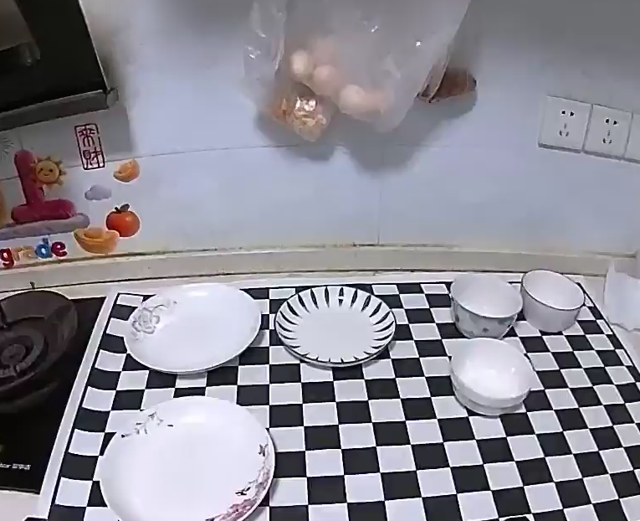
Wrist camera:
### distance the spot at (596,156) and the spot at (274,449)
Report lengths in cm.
72.5 centimeters

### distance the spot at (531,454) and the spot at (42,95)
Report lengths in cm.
81.8 centimeters

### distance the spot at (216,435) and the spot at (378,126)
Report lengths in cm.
46.9 centimeters

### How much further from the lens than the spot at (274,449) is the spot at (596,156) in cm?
22.2 centimeters

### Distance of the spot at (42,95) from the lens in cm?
63.2 centimeters

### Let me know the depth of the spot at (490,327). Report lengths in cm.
72.1 centimeters

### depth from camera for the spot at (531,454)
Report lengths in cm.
57.5 centimeters

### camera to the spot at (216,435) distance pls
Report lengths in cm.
59.2 centimeters

